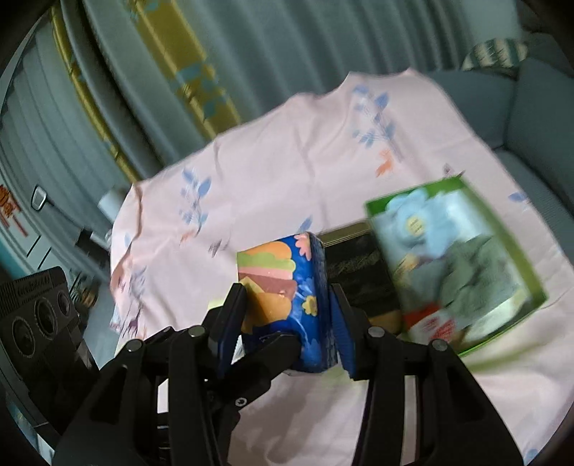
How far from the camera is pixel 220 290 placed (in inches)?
17.31

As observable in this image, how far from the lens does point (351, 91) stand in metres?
0.47

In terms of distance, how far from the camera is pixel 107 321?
1293 mm

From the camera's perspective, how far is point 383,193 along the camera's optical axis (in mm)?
430

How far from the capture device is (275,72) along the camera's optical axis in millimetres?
740

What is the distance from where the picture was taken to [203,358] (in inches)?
2.57

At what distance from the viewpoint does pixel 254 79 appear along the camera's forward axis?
2.468 feet

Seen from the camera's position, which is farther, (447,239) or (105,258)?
(105,258)

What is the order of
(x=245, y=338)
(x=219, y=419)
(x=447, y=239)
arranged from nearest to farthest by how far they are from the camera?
(x=219, y=419) < (x=245, y=338) < (x=447, y=239)

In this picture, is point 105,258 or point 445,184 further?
point 105,258

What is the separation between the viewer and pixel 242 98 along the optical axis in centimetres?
81.4

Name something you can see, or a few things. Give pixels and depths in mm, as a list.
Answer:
- black pack (359,272): 237 mm
- pink flowered cloth (287,161): 548 mm

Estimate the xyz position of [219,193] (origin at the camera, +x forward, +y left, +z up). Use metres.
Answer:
(0.612, 0.199, 0.123)

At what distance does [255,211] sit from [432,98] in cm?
57.2

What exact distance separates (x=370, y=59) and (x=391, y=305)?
38.03 inches

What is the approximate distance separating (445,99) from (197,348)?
0.67 m

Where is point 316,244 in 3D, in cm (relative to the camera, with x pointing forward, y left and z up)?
(11.4, -1.5, -0.4)

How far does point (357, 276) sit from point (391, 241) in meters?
0.15
